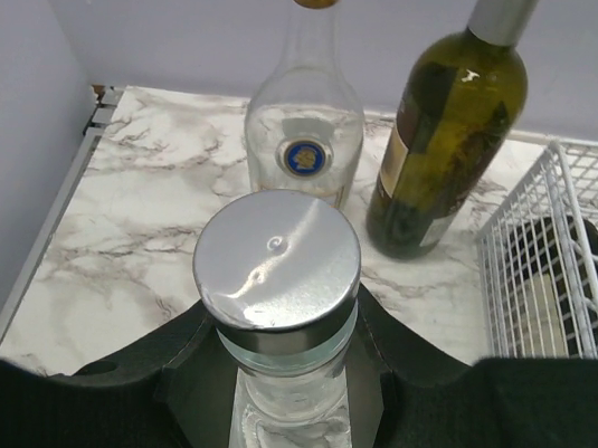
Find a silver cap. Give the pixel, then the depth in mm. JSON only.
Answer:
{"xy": [277, 257], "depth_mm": 84}

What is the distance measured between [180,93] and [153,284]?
23.8 centimetres

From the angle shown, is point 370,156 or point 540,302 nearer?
point 540,302

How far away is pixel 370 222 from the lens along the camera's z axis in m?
0.404

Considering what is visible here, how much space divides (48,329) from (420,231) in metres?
0.322

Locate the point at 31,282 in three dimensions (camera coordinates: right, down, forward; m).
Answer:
(-0.238, 0.052, 0.394)

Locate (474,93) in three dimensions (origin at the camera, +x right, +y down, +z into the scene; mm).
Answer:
(100, -75, 247)

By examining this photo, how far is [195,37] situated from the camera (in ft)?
1.518

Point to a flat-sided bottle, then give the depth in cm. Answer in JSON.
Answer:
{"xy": [306, 125], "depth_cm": 28.2}

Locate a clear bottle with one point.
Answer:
(286, 444)

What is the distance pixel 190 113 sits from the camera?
1.631 feet

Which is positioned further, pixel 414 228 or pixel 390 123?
pixel 390 123

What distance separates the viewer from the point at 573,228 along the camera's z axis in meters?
0.282

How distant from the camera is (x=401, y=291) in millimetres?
398

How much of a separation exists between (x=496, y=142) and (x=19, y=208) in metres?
0.423

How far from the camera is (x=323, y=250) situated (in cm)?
8.5

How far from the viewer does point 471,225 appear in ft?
1.429

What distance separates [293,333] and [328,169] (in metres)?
0.231

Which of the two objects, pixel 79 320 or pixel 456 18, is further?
pixel 456 18

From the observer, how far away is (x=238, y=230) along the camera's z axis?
88mm

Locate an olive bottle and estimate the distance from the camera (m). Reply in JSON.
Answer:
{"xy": [448, 125], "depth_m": 0.264}
